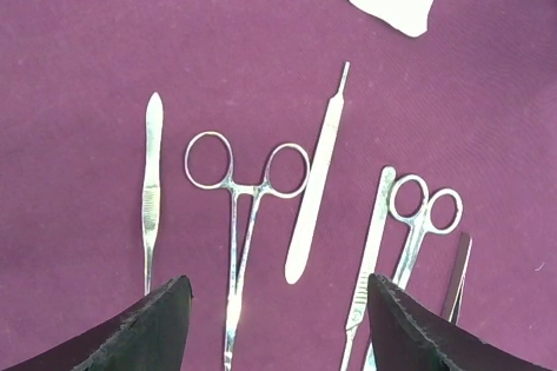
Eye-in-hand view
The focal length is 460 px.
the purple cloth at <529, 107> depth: 28.5cm.
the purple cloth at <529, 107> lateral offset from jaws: Right: 14.9cm.
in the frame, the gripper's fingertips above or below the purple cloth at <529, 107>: Below.
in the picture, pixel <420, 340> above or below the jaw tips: Below.
